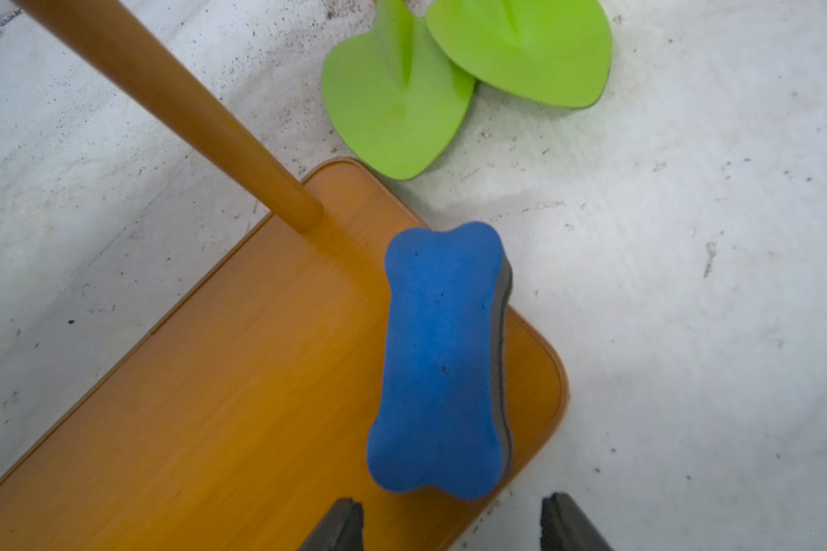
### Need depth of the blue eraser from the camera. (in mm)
about 95 millimeters

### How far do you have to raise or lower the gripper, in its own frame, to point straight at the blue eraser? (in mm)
16 millimeters up

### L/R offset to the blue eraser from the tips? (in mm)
3 millimeters to the left

